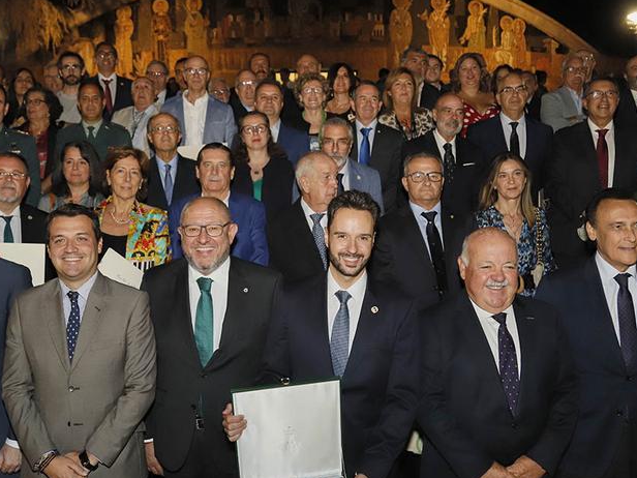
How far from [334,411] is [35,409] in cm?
158

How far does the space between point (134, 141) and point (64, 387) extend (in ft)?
14.2

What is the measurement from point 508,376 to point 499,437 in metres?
0.31

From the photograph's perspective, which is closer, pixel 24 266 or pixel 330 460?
pixel 330 460

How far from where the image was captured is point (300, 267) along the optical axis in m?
5.21

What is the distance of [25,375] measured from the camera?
391cm

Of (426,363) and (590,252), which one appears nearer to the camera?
(426,363)

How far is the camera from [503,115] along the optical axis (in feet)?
25.2

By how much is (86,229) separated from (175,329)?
2.37ft

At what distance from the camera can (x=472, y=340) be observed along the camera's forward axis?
12.7 feet

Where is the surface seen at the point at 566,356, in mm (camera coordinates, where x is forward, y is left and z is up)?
(4000, -1282, -608)

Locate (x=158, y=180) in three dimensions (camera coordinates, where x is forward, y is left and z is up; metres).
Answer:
(6.58, 1.40, 0.51)

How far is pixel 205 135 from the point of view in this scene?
790 centimetres

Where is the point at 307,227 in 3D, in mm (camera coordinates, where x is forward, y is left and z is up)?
(5272, 77, 83)

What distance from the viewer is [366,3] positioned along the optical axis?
66.9ft

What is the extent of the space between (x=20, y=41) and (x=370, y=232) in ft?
52.6

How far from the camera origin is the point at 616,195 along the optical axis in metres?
4.29

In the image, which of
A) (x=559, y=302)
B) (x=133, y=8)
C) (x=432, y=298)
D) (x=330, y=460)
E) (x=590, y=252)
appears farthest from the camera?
(x=133, y=8)

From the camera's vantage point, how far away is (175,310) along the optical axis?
4.15 m

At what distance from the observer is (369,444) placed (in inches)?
153

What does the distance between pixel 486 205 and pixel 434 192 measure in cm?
45

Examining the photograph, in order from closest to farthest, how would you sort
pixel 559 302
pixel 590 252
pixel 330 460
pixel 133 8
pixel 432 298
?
1. pixel 330 460
2. pixel 559 302
3. pixel 432 298
4. pixel 590 252
5. pixel 133 8
